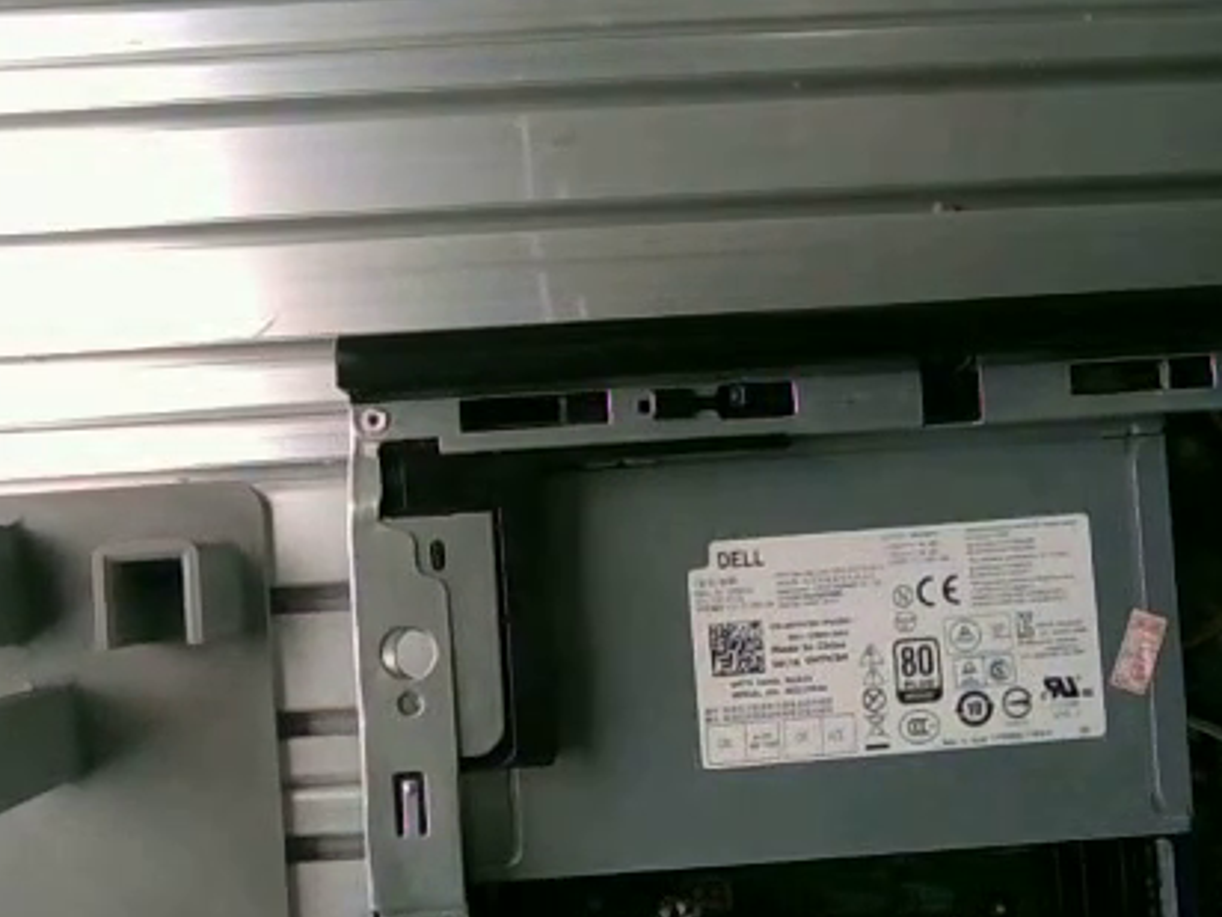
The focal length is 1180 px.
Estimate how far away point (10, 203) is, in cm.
37.9
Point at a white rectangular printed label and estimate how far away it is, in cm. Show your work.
Location: (882, 642)
Endpoints: (696, 657), (1095, 625)
Span in pixels = √((1095 − 696)² + (657 − 625)²) = 400 px
Real span ≈ 7.6 cm
Distance from the camera = focal length × real span ÷ span in pixels = 1180 × 7.6 ÷ 400 = 22.4 cm
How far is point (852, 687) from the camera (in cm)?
22.1
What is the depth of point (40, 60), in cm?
38.1
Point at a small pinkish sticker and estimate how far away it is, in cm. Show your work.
Location: (1134, 672)
Endpoints: (1127, 689), (1151, 616)
Span in pixels = √((1151 − 1127)² + (689 − 616)²) = 77 px
Real span ≈ 1.5 cm
Distance from the camera = focal length × real span ÷ span in pixels = 1180 × 1.5 ÷ 77 = 23.0 cm
